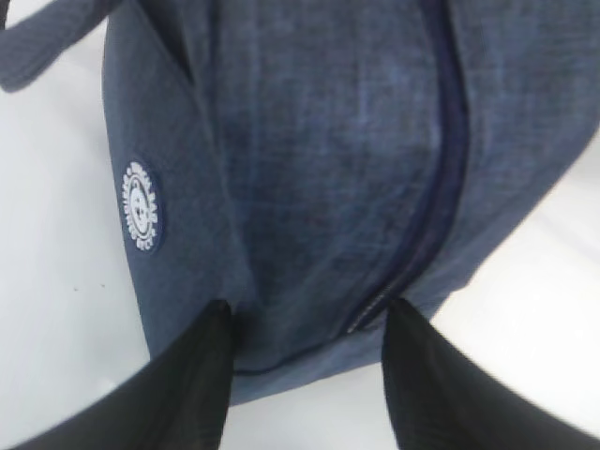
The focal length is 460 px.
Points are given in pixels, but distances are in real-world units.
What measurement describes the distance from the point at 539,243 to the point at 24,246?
1.023 ft

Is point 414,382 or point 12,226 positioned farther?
point 12,226

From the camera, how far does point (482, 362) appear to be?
0.851ft

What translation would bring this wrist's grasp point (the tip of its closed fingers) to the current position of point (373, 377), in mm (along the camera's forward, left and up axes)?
(122, -36, -56)

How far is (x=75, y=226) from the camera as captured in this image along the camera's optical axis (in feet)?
0.833

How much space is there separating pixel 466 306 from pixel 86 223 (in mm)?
223

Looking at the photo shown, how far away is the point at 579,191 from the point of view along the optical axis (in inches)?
13.54

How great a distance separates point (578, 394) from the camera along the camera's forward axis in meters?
0.261

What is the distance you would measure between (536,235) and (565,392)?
3.99 inches

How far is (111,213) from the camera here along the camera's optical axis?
262 millimetres

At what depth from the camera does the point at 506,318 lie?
0.277m

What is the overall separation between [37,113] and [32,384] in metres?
0.161

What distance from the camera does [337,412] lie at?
23.1 cm

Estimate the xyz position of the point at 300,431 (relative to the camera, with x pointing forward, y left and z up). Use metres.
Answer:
(0.223, 0.000, -0.106)

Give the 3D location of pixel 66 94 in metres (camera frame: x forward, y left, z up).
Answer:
(0.295, 0.149, 0.074)

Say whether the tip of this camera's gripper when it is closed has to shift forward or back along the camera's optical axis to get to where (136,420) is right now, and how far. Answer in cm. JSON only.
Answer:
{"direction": "back", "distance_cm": 5.2}

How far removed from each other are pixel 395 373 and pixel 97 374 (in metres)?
0.168

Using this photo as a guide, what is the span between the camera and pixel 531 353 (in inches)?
10.56

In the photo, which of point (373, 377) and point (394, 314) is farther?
point (373, 377)

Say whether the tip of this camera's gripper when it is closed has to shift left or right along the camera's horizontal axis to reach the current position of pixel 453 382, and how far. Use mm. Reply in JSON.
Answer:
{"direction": "right", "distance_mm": 24}

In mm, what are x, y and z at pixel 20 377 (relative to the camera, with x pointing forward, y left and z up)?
(212, 128, -76)

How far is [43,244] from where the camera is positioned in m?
0.246

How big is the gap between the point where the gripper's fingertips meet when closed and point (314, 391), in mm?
128

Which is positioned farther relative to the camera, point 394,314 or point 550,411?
point 550,411
